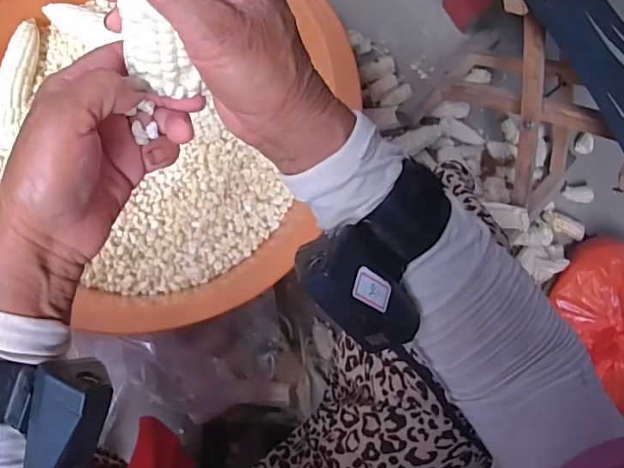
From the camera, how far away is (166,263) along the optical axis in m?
0.607

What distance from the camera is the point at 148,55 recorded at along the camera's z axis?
0.758 ft

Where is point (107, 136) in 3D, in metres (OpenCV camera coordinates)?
(-0.107, -0.053, 0.262)

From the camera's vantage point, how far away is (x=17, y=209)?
203mm

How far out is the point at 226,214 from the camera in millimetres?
638

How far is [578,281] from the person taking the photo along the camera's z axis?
0.788m

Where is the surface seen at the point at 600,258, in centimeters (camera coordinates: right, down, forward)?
(49.7, 3.6, 79.3)

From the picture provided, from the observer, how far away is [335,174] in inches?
9.76

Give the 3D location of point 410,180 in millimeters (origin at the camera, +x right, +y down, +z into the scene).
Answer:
(50, -26, 258)

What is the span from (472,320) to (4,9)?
615 millimetres

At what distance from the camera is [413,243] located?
267 mm

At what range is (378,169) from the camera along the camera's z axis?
0.251 metres

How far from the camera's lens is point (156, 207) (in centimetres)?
63.8
